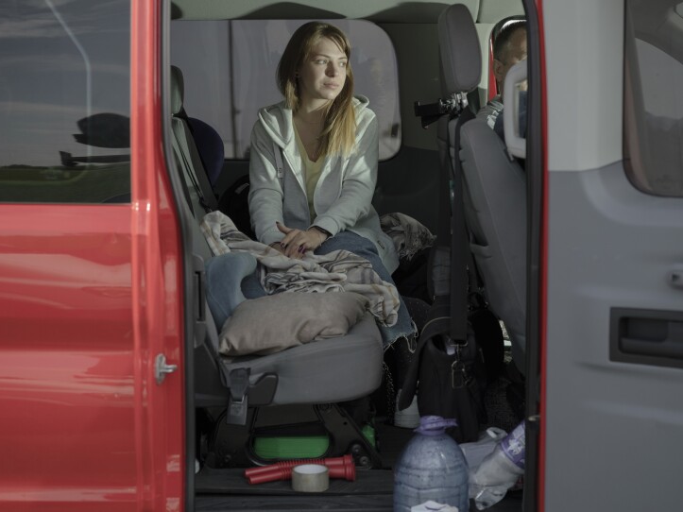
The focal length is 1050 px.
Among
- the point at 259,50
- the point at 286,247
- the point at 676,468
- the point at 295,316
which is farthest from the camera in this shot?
the point at 259,50

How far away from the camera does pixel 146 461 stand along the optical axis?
2.38 metres

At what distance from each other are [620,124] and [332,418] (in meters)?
1.36

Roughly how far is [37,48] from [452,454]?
4.74 feet

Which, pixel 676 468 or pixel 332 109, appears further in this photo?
pixel 332 109

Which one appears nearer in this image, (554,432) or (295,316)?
(554,432)

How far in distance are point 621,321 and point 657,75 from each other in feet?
1.79

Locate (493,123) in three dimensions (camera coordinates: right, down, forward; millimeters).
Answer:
(451, -393, 3118)

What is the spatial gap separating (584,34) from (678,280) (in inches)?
22.2

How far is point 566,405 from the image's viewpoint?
2287 mm

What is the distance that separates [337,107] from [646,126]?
6.19 feet

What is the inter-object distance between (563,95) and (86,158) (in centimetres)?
106

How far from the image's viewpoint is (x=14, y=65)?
7.73 ft

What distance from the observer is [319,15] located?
4.39 metres

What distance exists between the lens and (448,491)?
2.72 metres

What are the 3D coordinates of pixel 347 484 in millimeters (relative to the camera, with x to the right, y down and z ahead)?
(16, 649, 3000)

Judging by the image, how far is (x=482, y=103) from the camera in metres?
4.45

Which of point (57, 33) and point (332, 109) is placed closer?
point (57, 33)

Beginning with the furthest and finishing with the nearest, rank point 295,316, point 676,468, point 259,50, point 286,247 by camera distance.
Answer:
point 259,50, point 286,247, point 295,316, point 676,468

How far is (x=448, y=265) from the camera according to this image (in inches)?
135

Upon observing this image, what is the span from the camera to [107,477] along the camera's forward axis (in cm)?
241

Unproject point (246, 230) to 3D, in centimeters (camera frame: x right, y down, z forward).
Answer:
(-39, -10, 431)

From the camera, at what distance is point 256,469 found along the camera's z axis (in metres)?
3.02
